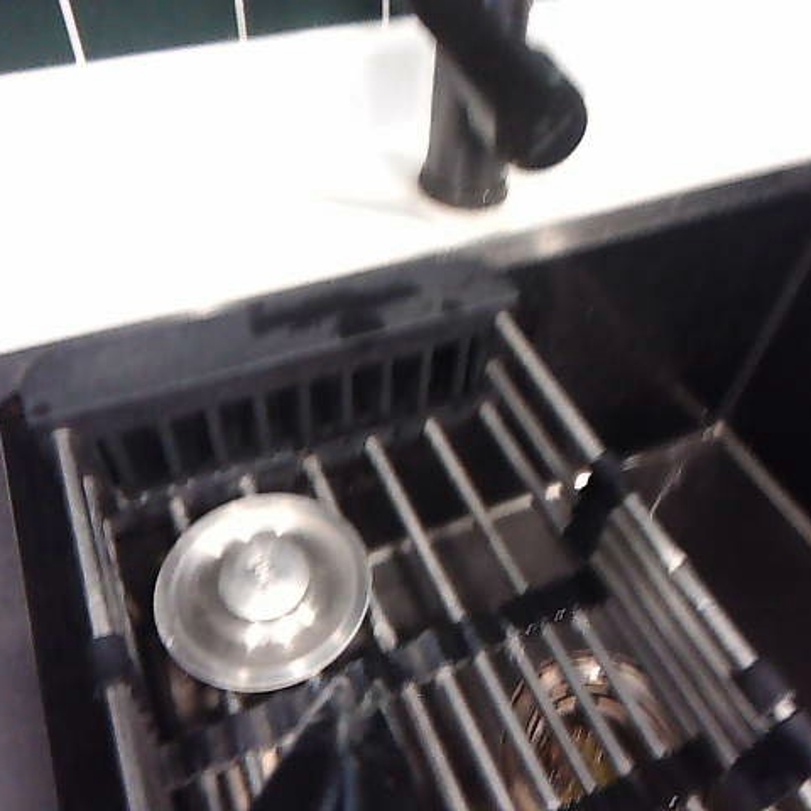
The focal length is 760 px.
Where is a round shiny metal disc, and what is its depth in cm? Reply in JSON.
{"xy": [261, 590], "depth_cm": 30.6}
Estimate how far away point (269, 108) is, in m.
0.404
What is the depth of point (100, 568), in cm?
26.2
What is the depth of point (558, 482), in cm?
37.2
